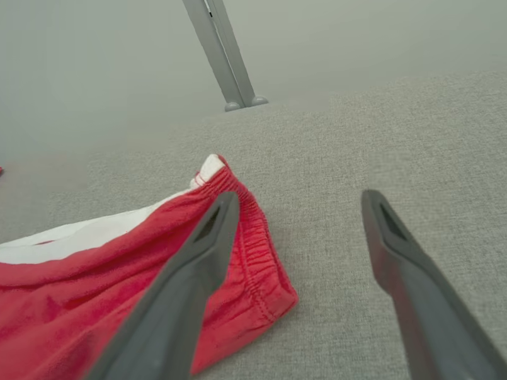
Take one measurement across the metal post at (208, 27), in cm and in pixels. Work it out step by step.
Real span ≈ 7.2 cm
Edges: (196, 33), (228, 20)
Span in pixels = sqrt((228 - 196)^2 + (33 - 20)^2) = 35 px
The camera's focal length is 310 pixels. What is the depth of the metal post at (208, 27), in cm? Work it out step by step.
Depth = focal length * real span / span in pixels = 310 * 7.2 / 35 = 63.8 cm
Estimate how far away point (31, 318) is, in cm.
19.7
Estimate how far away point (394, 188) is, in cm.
22.5
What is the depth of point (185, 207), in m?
0.165
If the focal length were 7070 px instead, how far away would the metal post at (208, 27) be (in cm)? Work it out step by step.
Depth = focal length * real span / span in pixels = 7070 * 7.2 / 35 = 1454.4 cm
